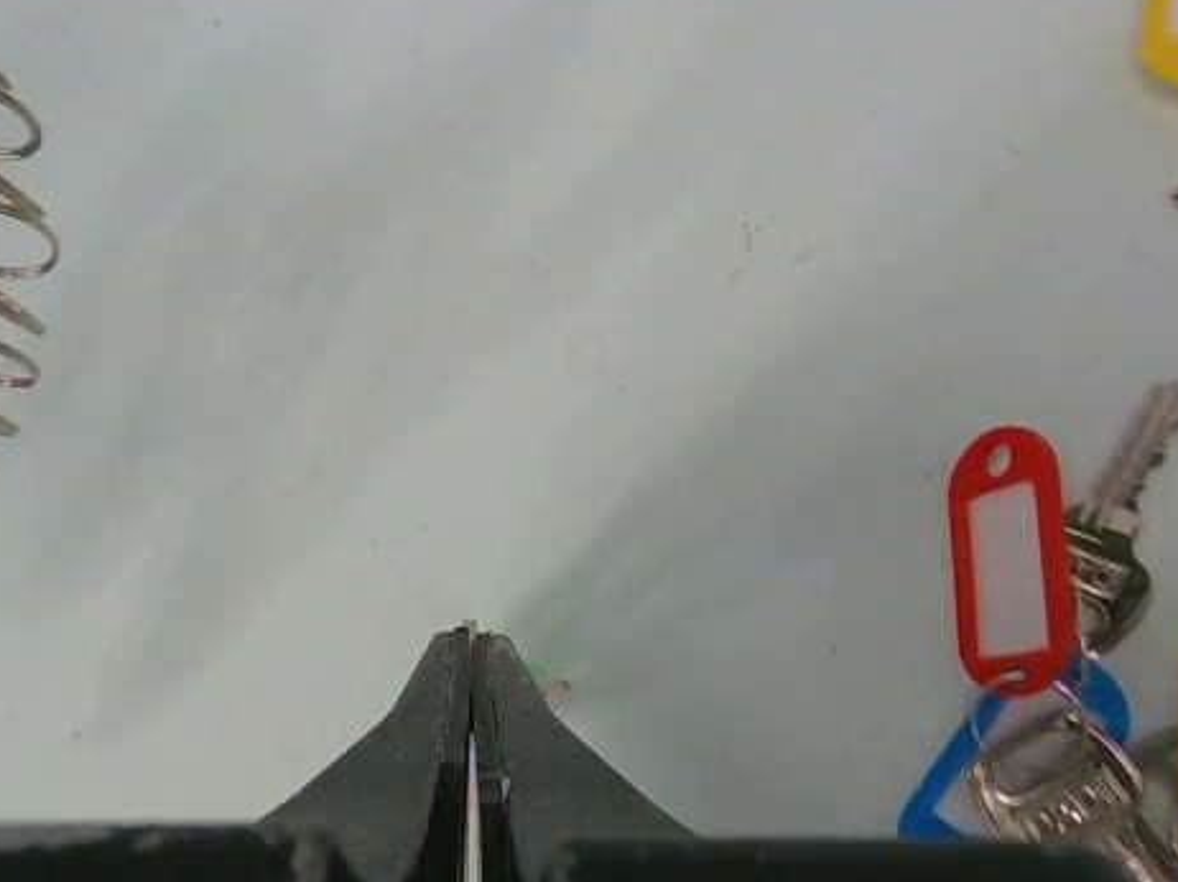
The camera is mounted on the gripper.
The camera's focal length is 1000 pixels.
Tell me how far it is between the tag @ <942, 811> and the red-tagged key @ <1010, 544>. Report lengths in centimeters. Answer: Roughly 5 centimeters in a straight line.
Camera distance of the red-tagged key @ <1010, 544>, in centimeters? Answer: Looks like 17 centimeters.
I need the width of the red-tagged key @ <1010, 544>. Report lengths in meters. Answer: Approximately 0.02 meters.
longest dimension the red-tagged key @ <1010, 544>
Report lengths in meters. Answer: around 0.05 meters
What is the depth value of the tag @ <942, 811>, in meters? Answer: About 0.17 meters.
